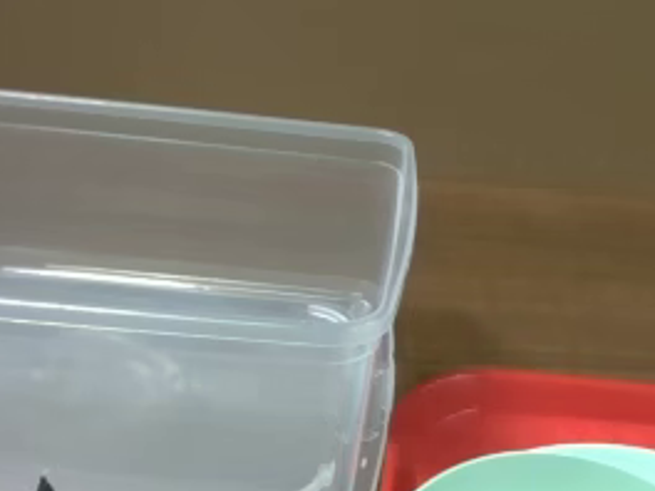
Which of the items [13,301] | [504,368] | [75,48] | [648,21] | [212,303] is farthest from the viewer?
[75,48]

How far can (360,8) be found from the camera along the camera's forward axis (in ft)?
1.844

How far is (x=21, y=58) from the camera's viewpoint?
1.997ft

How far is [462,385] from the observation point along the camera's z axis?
0.370 m

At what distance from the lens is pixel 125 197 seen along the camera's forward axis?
1.452 feet

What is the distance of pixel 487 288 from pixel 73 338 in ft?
0.875

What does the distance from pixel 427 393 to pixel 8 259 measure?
24.9 centimetres

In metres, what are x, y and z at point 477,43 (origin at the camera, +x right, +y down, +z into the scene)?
(0.106, -0.142, 0.562)

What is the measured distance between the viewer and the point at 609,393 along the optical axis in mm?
364

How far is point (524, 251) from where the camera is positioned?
51.9 cm

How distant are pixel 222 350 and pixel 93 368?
5.3 centimetres

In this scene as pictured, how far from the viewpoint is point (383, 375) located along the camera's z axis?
1.248ft

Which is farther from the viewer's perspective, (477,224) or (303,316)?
(477,224)

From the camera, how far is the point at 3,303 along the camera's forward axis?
0.271 metres

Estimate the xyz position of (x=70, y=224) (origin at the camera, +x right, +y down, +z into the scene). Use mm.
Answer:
(-134, -11, 457)

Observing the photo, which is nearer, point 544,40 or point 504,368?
point 504,368

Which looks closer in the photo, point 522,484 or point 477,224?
point 522,484

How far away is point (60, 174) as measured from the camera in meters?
0.442

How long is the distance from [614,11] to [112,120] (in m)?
0.339

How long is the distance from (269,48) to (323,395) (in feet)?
1.190

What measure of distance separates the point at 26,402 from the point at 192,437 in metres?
0.058

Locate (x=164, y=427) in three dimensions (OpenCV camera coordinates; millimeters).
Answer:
(-58, 67, 306)

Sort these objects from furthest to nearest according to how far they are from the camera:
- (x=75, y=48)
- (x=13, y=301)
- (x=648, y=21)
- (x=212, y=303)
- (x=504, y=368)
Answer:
(x=75, y=48)
(x=648, y=21)
(x=212, y=303)
(x=504, y=368)
(x=13, y=301)
